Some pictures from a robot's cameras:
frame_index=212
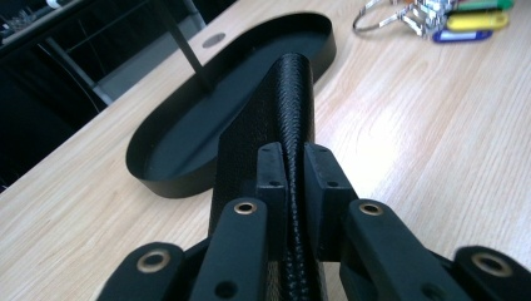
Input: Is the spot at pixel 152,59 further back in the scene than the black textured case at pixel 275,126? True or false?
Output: True
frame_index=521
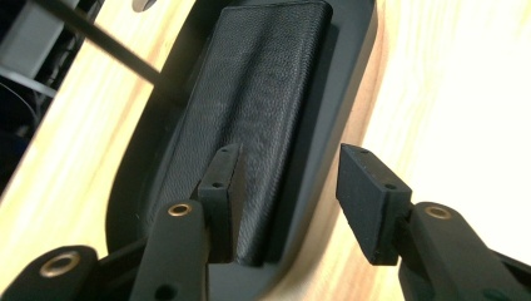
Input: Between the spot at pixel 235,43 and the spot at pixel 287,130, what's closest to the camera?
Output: spot at pixel 287,130
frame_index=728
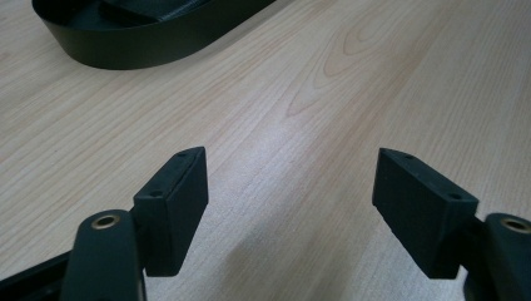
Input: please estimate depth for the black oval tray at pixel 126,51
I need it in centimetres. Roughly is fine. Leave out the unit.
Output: 19
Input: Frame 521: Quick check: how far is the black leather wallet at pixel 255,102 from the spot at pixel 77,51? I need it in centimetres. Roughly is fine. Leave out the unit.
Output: 166
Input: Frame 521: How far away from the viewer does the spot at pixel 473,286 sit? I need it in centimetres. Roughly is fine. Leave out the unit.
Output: 5
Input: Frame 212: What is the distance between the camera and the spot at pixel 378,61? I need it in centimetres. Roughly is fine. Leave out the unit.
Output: 29
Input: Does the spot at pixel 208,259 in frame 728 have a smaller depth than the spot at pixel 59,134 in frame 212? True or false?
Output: True
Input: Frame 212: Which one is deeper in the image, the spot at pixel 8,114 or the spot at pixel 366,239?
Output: spot at pixel 8,114
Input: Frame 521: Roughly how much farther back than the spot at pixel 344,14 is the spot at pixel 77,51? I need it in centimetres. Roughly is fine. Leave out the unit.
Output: 122
